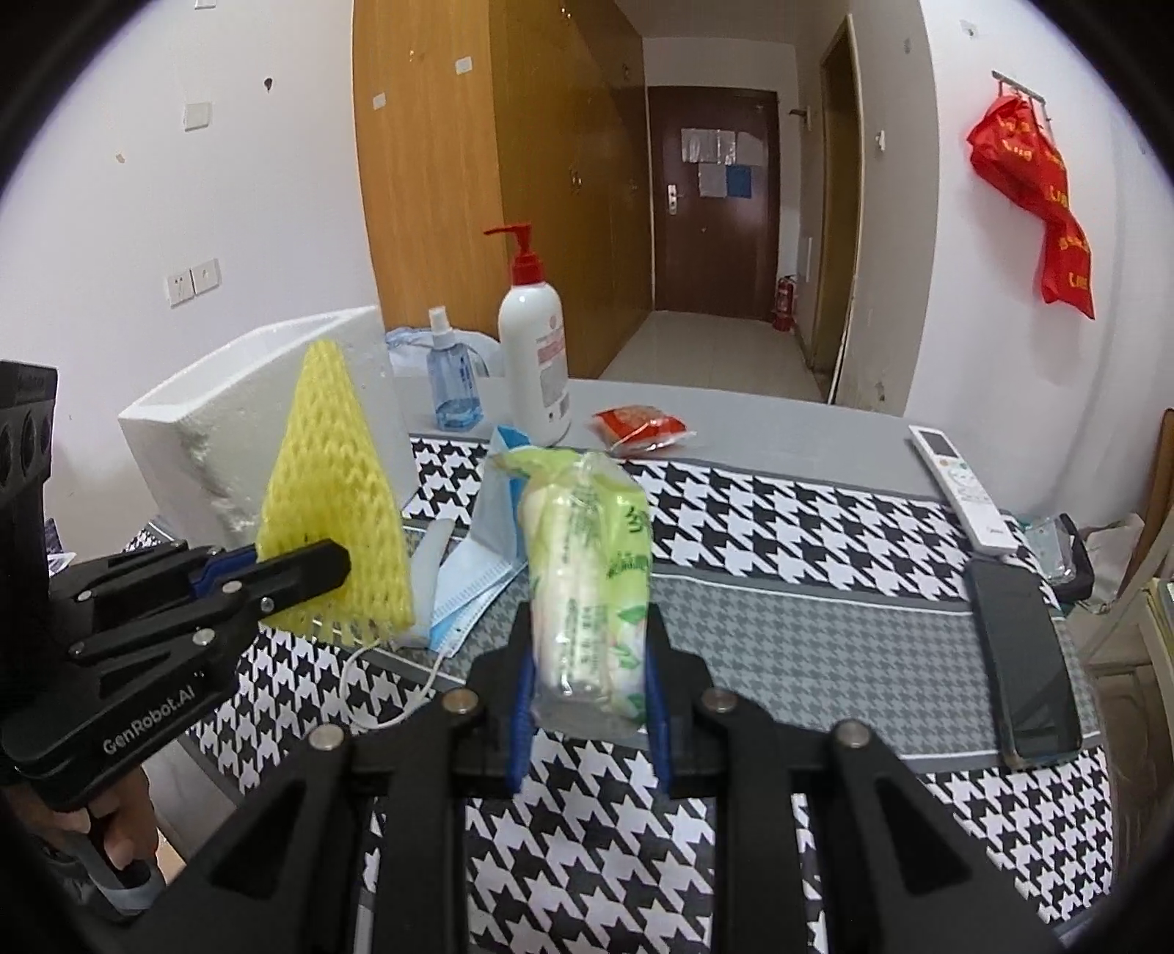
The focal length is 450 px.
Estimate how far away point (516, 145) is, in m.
1.145
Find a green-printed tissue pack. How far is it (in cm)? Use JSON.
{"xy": [580, 511], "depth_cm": 11.8}
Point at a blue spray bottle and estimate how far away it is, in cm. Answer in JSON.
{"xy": [450, 369], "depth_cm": 41.8}
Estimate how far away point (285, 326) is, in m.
0.300
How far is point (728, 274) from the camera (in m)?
3.263
